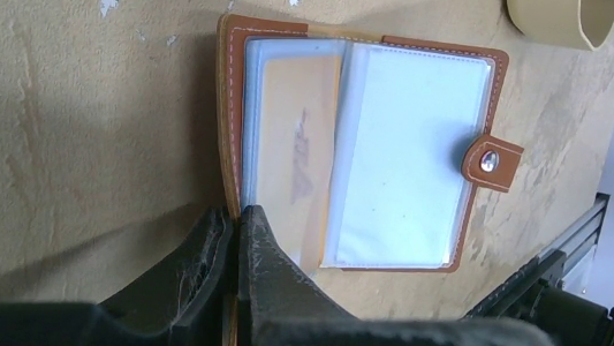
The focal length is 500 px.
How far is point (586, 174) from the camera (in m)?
0.58
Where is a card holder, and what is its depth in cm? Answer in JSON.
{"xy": [484, 163], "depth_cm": 19.8}
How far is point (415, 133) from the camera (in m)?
0.19
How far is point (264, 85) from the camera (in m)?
0.15
